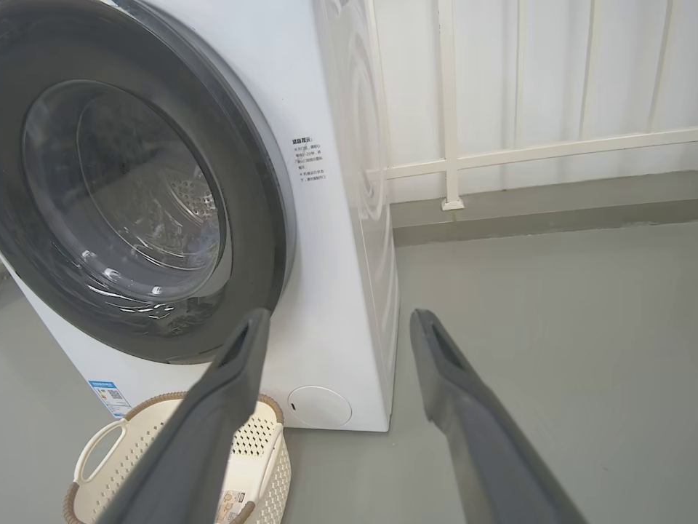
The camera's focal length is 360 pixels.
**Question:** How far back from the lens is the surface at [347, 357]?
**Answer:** 0.487 m

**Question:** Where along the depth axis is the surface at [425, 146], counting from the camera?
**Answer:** 1.044 m

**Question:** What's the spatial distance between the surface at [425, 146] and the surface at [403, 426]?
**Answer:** 0.770 m

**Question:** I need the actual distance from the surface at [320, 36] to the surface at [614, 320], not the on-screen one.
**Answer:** 0.750 m

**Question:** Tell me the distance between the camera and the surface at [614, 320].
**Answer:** 0.718 m

